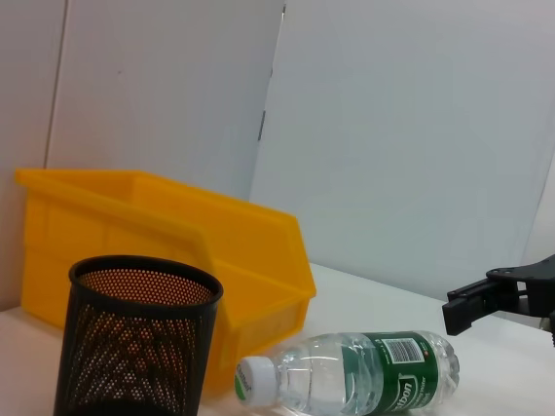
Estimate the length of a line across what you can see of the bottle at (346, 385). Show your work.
Real size ≈ 5.9 cm
Edge pixels: (345, 333), (348, 415)
Size in pixels = √((348 - 345)² + (415 - 333)²) = 82 px
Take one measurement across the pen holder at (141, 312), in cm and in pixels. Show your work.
Real size ≈ 7.5 cm
Edge pixels: (62, 357), (204, 373)
Size in pixels = √((204 - 62)² + (373 - 357)²) = 143 px
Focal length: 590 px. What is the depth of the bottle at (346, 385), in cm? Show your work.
Distance from the camera = focal length × real size / size in pixels = 590 × 5.9 / 82 = 42.5 cm
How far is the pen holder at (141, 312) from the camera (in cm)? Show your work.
Distance from the camera = focal length × real size / size in pixels = 590 × 7.5 / 143 = 30.9 cm
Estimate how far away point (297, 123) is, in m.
0.89
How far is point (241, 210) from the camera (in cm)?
56.7
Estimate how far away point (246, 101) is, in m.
0.84
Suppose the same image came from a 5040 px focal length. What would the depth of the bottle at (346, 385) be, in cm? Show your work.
Distance from the camera = focal length × real size / size in pixels = 5040 × 5.9 / 82 = 362.6 cm
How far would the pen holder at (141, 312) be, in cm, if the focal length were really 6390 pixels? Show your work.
Distance from the camera = focal length × real size / size in pixels = 6390 × 7.5 / 143 = 335.1 cm
